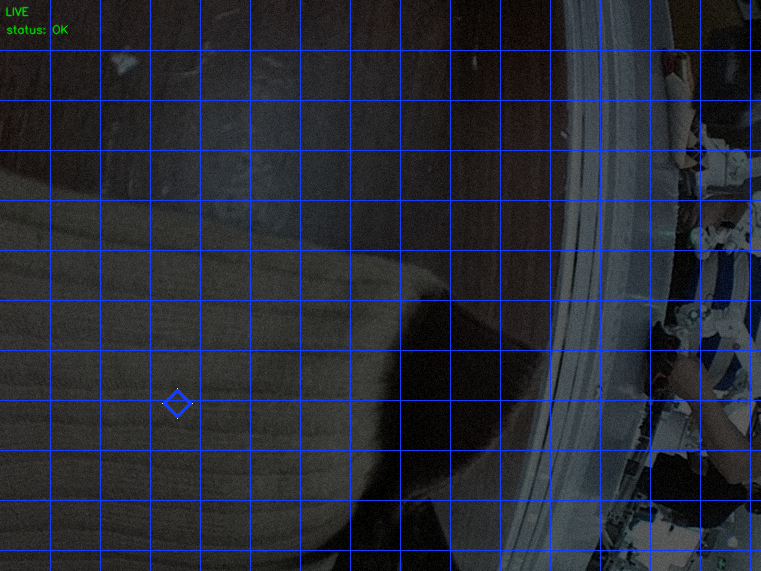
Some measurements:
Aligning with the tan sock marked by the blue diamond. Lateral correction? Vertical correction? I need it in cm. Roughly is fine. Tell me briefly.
Translate 3 centimeters left and 5 centimeters up.
